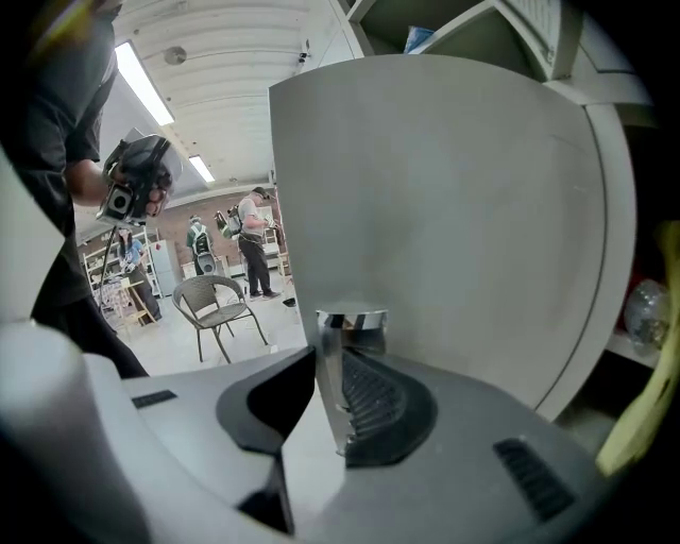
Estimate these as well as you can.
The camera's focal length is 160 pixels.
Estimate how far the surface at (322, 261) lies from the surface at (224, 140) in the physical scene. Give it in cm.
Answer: Around 381.7 cm
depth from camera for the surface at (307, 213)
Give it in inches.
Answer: Around 4.0 in
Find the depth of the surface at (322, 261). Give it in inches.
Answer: Around 4.1 in
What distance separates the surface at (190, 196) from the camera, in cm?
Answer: Around 344.3 cm
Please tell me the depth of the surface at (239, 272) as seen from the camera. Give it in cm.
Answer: Around 440.0 cm
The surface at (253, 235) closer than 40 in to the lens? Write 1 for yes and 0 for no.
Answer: 0
